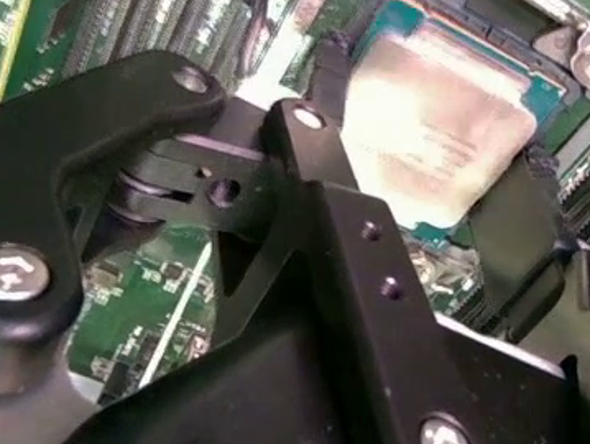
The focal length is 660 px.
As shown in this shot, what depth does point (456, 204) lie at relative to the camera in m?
0.154

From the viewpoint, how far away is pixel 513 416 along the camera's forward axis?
0.079 metres

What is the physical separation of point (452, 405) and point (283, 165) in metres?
0.048

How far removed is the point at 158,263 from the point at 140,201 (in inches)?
3.59

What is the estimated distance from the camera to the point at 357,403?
67mm

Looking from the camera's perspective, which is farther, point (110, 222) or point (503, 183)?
point (503, 183)

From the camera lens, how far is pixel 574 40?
131mm

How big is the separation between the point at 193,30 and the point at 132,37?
14 mm

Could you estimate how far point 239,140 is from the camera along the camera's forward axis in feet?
0.354

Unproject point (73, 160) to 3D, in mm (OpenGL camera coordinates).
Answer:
(-26, 8, -81)

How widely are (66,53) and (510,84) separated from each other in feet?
0.316

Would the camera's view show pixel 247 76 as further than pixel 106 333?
No

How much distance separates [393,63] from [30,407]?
0.096m

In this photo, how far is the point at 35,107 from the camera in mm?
86

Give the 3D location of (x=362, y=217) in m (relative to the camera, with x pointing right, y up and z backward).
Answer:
(0.009, 0.001, -0.086)

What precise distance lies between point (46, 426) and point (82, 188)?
1.29 inches

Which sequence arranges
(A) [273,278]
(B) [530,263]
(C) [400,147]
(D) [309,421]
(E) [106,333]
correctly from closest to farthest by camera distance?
1. (D) [309,421]
2. (A) [273,278]
3. (B) [530,263]
4. (C) [400,147]
5. (E) [106,333]

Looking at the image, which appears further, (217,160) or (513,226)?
(513,226)

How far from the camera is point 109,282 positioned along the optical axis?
0.202 m

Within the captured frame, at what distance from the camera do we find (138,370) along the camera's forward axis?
0.226 m

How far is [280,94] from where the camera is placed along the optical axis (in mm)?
151

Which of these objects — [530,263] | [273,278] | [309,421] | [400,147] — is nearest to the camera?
[309,421]

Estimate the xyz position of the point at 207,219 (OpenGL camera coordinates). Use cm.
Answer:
(-1.4, 0.1, -11.1)
